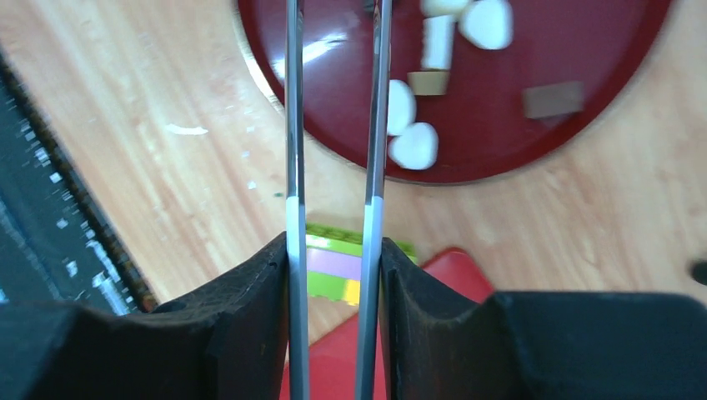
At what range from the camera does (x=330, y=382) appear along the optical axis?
1.089ft

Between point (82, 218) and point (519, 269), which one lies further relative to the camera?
point (82, 218)

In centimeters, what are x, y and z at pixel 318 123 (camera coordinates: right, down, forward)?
(-2.5, -5.9, 28.3)

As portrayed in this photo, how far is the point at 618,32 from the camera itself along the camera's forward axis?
0.256 m

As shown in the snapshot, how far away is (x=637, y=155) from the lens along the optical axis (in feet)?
0.891

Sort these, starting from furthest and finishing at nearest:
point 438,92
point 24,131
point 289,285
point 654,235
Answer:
point 24,131
point 654,235
point 438,92
point 289,285

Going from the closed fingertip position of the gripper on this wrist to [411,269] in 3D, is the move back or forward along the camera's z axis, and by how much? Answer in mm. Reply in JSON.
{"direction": "back", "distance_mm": 45}

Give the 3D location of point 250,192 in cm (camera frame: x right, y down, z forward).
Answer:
(-8.5, -0.5, 30.6)

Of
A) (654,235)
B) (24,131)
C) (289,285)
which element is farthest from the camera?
(24,131)

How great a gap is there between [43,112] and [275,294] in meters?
0.342

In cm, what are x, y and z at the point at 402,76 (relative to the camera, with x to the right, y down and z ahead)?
(4.0, -9.3, 27.3)

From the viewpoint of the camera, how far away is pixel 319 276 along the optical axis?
0.281m

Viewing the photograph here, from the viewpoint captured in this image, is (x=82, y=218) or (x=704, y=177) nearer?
(x=704, y=177)

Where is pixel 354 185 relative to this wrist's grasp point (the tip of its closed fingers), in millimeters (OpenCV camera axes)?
(10, -28, 147)

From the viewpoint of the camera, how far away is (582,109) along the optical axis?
0.260 m

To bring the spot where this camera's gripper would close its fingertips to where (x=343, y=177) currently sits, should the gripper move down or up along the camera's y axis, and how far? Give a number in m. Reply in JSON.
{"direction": "up", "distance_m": 0.035}

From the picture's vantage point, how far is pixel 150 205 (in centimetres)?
31.7

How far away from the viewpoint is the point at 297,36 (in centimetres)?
13.0

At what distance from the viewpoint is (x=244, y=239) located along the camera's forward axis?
1.033ft

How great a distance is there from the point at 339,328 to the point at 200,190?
0.173 meters

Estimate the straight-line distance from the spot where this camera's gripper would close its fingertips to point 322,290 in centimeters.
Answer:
14.5

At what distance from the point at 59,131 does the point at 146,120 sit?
0.083m

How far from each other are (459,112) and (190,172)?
0.751 feet

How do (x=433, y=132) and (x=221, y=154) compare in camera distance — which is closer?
(x=433, y=132)

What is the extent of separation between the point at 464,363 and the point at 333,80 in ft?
0.866

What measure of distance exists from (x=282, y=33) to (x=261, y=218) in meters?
0.151

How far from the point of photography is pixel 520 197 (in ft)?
0.938
